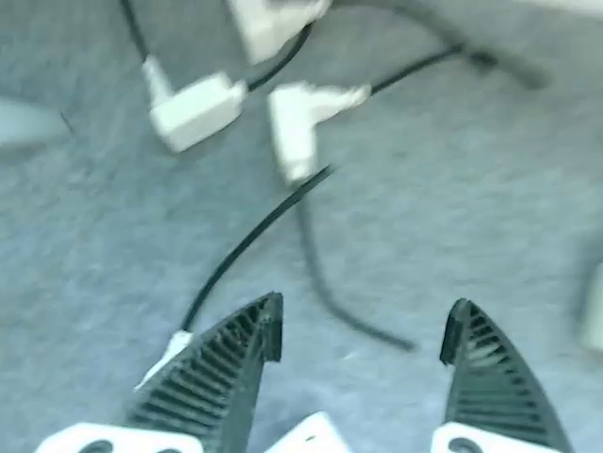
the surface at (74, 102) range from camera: 292 millimetres
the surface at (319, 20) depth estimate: 291 millimetres
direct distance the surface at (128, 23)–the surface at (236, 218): 164 millimetres
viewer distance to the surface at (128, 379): 254 millimetres
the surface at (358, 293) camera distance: 255 millimetres
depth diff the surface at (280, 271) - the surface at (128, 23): -40 millimetres
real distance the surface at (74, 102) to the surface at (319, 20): 177 millimetres
